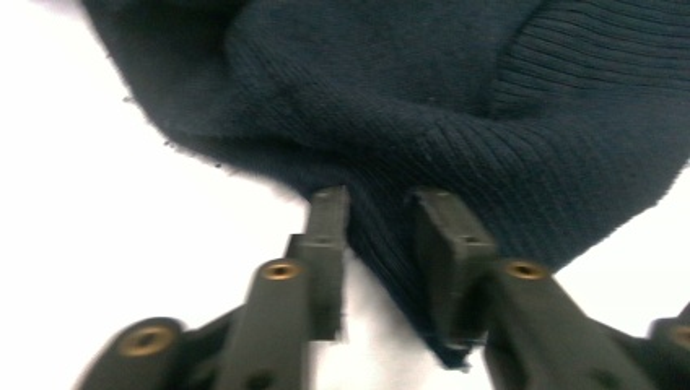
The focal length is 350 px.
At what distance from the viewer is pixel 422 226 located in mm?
92

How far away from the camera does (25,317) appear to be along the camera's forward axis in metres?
0.10

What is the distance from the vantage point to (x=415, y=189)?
0.320 feet

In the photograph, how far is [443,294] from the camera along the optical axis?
8.0 cm

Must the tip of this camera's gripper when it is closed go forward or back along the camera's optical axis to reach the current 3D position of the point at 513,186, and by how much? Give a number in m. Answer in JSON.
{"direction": "back", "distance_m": 0.020}

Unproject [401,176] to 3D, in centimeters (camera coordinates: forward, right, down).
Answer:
(9.9, 1.6, -0.5)

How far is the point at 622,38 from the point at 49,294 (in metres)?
0.20

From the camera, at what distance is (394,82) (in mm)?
115

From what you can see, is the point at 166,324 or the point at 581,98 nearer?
the point at 166,324

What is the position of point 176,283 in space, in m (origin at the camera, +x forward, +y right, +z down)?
(0.108, -0.051, 0.027)

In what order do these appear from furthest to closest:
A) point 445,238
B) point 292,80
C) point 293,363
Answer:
1. point 292,80
2. point 445,238
3. point 293,363

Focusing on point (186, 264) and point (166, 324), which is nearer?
point (166, 324)

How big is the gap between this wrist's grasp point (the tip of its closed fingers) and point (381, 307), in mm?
28

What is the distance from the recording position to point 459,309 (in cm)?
7.7

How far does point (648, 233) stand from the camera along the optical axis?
0.474ft

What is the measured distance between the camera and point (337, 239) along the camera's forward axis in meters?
0.08

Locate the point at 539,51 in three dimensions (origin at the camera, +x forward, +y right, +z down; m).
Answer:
(0.118, 0.066, -0.048)

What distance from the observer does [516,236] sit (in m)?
0.10

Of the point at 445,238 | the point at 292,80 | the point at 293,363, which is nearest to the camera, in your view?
the point at 293,363

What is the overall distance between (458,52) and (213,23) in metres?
0.08

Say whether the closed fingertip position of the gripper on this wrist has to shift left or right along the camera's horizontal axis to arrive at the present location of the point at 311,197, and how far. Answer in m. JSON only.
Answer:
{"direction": "left", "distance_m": 0.020}

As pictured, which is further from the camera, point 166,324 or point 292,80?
point 292,80

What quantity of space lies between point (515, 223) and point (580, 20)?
80mm

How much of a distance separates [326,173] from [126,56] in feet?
0.23

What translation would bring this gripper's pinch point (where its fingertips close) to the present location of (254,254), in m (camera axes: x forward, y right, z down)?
(0.002, -0.040, 0.013)

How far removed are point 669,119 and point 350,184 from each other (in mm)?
95
